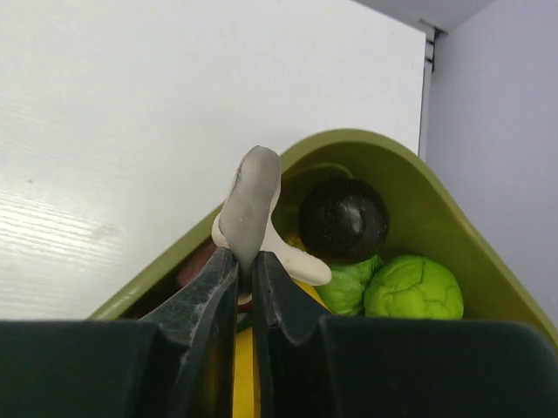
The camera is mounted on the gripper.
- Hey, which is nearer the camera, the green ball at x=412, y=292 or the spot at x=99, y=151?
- the green ball at x=412, y=292
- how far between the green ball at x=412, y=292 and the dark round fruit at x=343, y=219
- 72mm
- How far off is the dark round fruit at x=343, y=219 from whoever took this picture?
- 259mm
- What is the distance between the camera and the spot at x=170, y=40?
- 381mm
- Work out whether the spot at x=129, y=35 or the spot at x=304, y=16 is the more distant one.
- the spot at x=304, y=16
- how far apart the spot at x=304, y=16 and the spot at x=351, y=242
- 321mm
